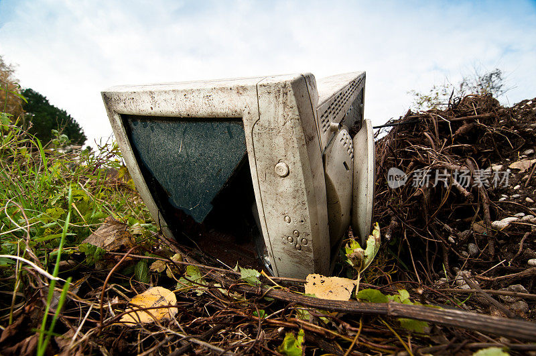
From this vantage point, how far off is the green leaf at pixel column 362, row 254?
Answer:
37.0 cm
